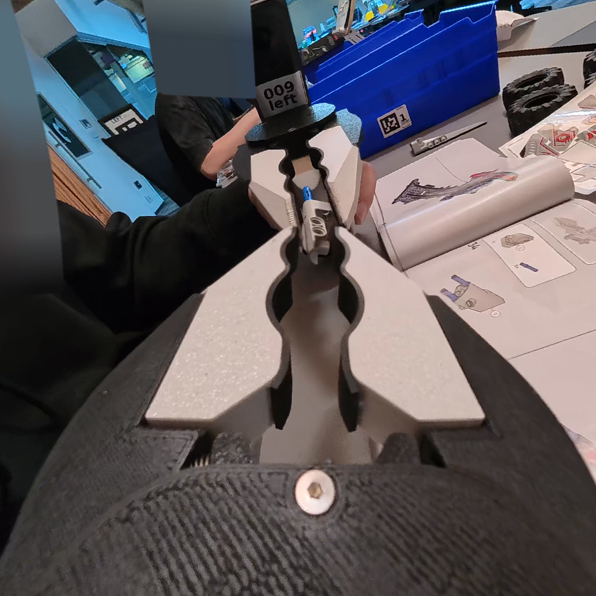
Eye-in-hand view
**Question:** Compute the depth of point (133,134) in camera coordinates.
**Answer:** about 108.5 centimeters

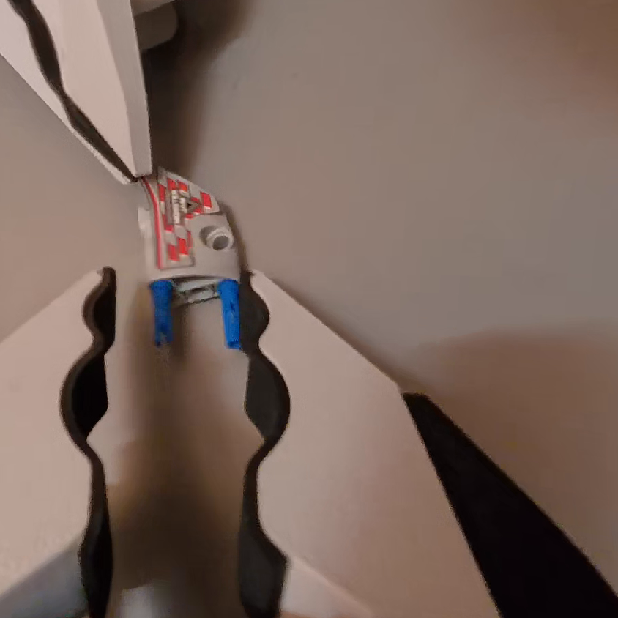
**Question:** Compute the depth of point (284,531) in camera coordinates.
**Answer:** about 7.3 centimeters

